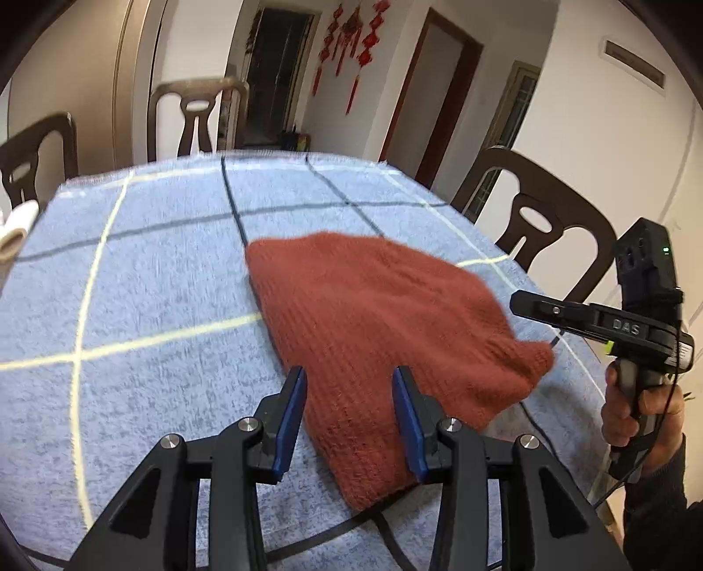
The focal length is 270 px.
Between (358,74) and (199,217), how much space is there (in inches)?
104.68

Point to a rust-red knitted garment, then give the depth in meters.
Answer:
[377,325], 0.162 meters

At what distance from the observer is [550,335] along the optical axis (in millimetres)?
276

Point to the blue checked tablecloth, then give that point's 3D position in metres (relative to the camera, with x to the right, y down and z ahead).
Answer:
(154, 281), at (-0.168, -0.018, 0.191)

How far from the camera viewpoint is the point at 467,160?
2.46 meters

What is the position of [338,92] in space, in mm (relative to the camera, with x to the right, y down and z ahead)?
(-91, -2187, 2210)

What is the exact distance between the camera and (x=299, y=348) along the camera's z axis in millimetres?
151

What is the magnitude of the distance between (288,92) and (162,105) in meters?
2.94

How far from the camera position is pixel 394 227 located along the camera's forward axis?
352 millimetres

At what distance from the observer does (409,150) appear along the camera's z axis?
8.797 feet

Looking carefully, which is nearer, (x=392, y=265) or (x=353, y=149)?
(x=392, y=265)

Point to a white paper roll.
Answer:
[17, 224]

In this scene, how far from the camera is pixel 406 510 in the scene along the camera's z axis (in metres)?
0.12

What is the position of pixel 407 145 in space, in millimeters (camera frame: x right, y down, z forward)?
(675, -1753, 2618)

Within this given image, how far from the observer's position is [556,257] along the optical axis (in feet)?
3.16

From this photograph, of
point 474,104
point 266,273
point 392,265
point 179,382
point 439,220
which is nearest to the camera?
point 179,382

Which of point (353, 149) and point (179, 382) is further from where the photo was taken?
point (353, 149)

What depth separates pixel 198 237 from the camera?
0.24 m

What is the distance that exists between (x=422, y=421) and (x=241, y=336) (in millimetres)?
142

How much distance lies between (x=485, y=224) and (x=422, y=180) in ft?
5.92
